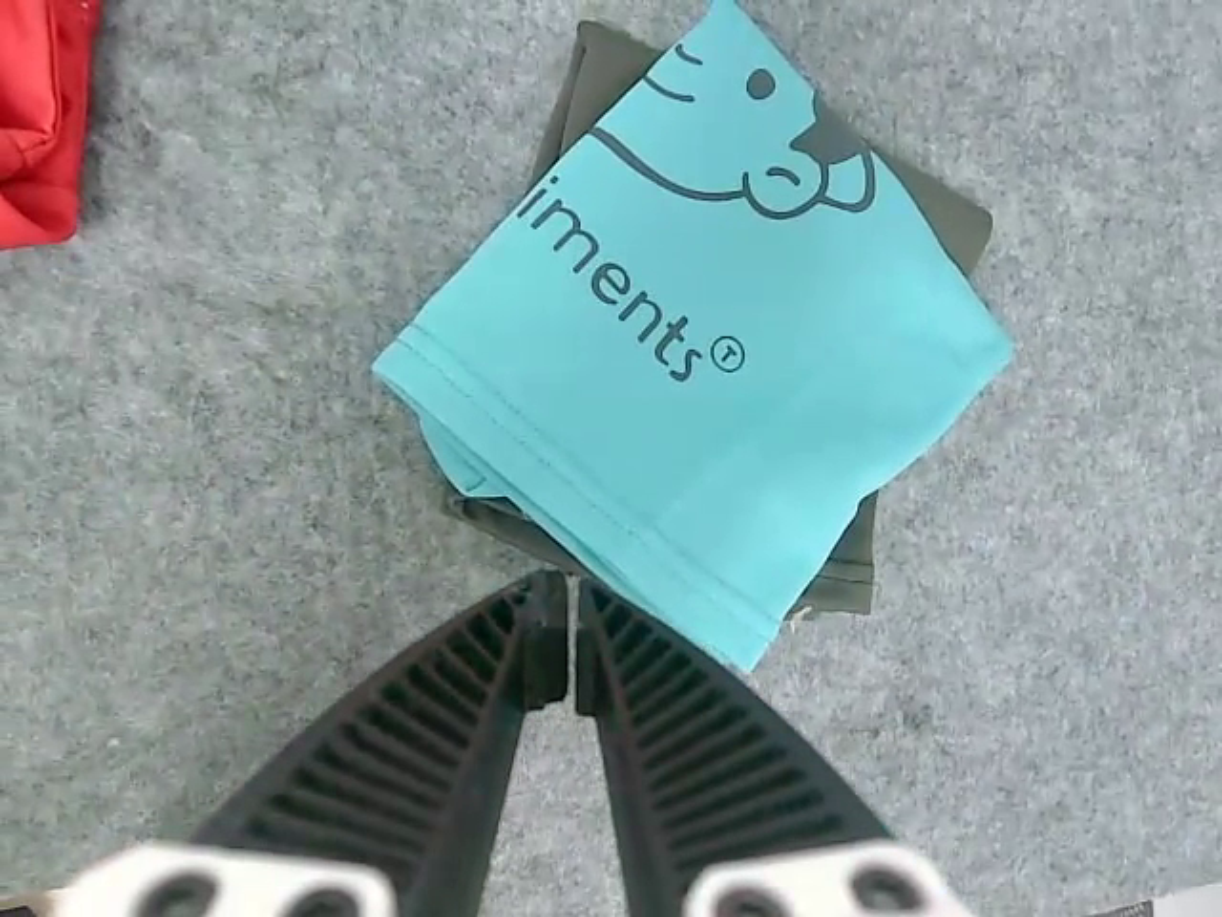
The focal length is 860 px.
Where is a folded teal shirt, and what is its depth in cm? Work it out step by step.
Location: (707, 344)
Edges: (533, 189), (867, 491)
Span in the image = √((867 − 533)² + (491 − 189)²) = 450 px
Physical span ≈ 13.8 cm
Depth = focal length × physical span ÷ span in the image = 860 × 13.8 ÷ 450 = 26.4 cm
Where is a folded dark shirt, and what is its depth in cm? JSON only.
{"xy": [848, 564], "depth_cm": 30.3}
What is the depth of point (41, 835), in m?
0.260
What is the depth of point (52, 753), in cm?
26.0
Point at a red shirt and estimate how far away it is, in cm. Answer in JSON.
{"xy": [31, 115], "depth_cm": 23.1}
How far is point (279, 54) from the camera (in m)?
0.266
